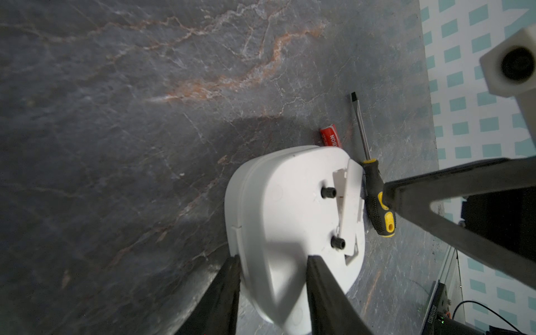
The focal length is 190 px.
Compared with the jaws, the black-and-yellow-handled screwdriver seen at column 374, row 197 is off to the right.
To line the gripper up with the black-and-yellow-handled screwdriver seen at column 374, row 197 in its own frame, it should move 4.5 inches right and 1.5 inches down.
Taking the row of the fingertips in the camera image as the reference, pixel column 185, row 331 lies below it.
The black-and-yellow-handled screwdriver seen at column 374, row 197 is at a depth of 8.2 inches.
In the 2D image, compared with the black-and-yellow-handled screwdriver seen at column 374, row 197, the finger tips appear lower.
